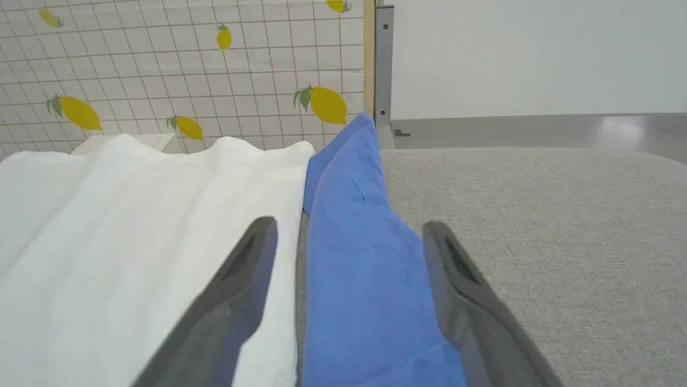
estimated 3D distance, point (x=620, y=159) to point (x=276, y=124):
68.6 centimetres
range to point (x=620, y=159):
35.7 centimetres
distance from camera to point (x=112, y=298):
21.9 centimetres
